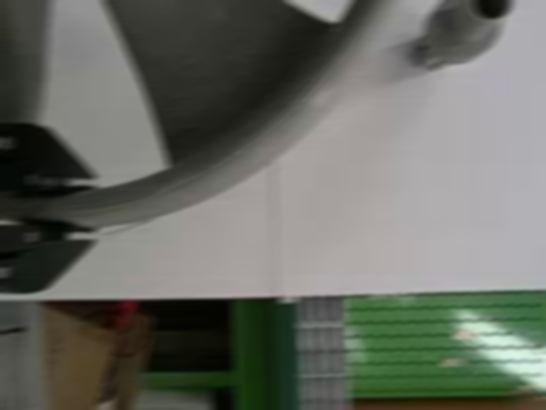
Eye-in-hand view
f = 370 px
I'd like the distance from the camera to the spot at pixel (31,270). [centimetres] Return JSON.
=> {"result_cm": 11.5}
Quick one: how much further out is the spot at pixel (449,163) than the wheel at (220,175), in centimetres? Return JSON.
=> {"result_cm": 34.6}
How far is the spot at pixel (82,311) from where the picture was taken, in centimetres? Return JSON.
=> {"result_cm": 78.6}
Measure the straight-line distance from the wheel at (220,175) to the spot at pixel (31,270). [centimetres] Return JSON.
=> {"result_cm": 7.1}
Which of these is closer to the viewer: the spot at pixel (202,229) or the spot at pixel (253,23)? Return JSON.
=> {"result": "spot at pixel (253,23)"}
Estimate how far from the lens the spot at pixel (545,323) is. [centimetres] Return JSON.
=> {"result_cm": 135.6}
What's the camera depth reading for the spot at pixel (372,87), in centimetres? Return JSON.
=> {"result_cm": 46.2}
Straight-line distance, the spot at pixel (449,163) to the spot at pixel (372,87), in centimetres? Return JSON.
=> {"result_cm": 13.1}
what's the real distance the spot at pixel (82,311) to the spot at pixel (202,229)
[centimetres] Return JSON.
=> {"result_cm": 51.4}
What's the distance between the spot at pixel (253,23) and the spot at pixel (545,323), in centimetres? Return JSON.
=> {"result_cm": 161.9}
